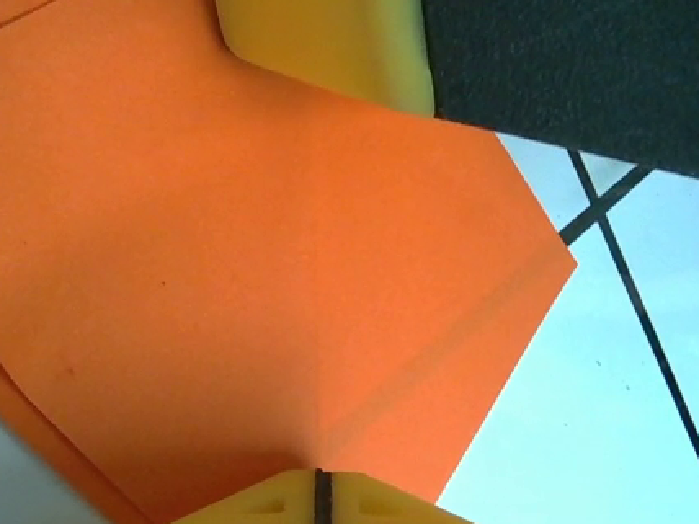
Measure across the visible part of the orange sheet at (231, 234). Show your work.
Real span ≈ 9.6 cm
Edge pixels: (37, 11), (444, 479)
Span in the image = √((444 - 37)² + (479 - 11)²) = 620 px
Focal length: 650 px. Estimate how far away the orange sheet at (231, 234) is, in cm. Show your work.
Distance from the camera = focal length · real span / span in the image = 650 · 9.6 / 620 = 10.1 cm
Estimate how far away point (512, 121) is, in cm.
7.2
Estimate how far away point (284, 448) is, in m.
0.10
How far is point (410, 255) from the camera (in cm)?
11.5
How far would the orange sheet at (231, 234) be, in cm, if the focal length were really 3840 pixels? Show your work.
Distance from the camera = focal length · real span / span in the image = 3840 · 9.6 / 620 = 59.5 cm
